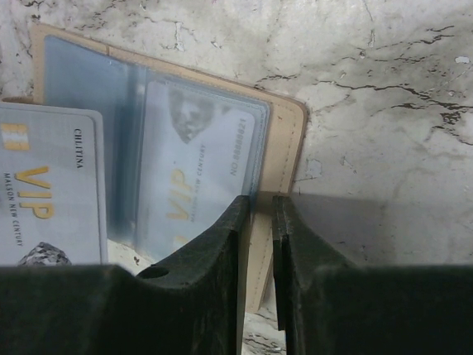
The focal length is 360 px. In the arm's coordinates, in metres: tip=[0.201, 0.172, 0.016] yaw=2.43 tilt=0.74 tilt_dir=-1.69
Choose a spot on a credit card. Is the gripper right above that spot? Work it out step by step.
Credit card: pixel (25, 147)
Spot straight below the gripper: (267, 200)
Offset right in the image ≈ -0.078 m
Offset up in the image ≈ 0.025 m
Image right, in the arm's axes = (cos(yaw), sin(yaw)) = (cos(2.43), sin(2.43)) = (-0.757, 0.653)
Image up, in the arm's axes = (-sin(yaw), cos(yaw)) = (-0.653, -0.757)
Move = offset right × image right + offset up × image up = -0.078 × (-0.757, 0.653) + 0.025 × (-0.653, -0.757) = (0.043, -0.070) m
Target = tip + move = (0.201, 0.172) + (0.043, -0.070) = (0.244, 0.102) m
Length of the move = √(0.043² + (-0.070)²) = 0.082 m
Lined up (within 0.02 m)? 0.082 ≥ 0.02, so no
